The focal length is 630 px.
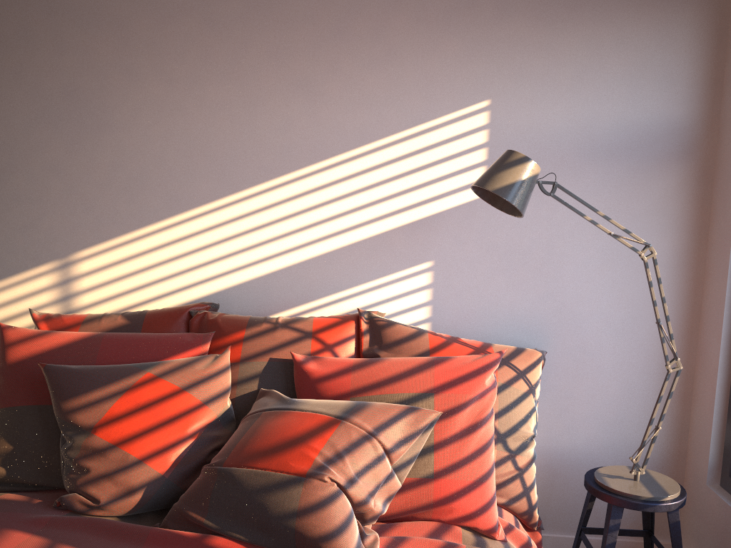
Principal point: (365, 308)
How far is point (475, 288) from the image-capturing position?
2.59m

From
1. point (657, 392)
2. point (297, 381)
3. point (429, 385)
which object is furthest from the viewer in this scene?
point (657, 392)

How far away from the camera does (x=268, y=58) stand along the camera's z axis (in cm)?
255

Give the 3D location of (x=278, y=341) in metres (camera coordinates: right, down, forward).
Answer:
(-0.32, 0.12, 2.34)

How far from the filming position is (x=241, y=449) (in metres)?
1.78

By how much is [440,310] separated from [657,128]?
110 centimetres

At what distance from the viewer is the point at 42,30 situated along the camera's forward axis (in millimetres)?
2608

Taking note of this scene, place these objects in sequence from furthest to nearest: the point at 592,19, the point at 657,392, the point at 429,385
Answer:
the point at 657,392 > the point at 592,19 > the point at 429,385

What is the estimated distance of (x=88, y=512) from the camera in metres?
1.78

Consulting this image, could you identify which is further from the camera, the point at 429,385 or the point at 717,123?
the point at 717,123

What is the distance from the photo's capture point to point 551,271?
2557 mm

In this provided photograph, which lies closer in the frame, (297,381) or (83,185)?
(297,381)

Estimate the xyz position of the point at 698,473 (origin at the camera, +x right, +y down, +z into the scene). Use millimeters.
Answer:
(1313, 650, 2492)

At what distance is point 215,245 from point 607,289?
1.62 m

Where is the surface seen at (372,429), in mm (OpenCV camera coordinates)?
(21, 346, 1806)

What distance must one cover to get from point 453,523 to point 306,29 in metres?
1.93

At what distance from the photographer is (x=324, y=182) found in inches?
102

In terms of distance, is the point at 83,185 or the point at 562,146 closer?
the point at 562,146

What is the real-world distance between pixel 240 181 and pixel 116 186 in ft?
1.75

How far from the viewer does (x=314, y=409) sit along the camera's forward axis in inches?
73.2

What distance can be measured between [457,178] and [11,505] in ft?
6.25

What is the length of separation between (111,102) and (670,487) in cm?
260

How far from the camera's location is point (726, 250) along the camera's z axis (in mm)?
2338
